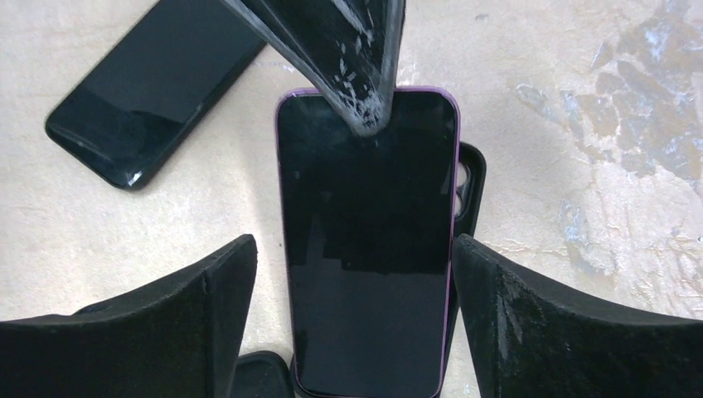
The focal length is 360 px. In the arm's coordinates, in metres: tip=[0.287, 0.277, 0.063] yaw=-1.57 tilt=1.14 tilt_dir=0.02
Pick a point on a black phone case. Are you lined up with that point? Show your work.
Black phone case: at (472, 159)
Where the gripper would land, going straight down: (354, 241)
Offset right in the image ~ 0.065 m
Offset up in the image ~ 0.053 m
Image right, in the arm's axes = (cos(yaw), sin(yaw)) = (cos(-1.57), sin(-1.57)) = (0.001, -1.000)
Image up, in the arm's axes = (-sin(yaw), cos(yaw)) = (1.000, 0.001)
Move = offset right * image right + offset up * image up = 0.065 * (0.001, -1.000) + 0.053 * (1.000, 0.001) = (0.053, -0.065) m
Target = tip + move = (0.287, 0.277) + (0.053, -0.065) = (0.340, 0.212) m
Distance to move = sqrt(0.053**2 + (-0.065)**2) = 0.084 m
Lined up (within 0.02 m)? 0.084 >= 0.02, so no
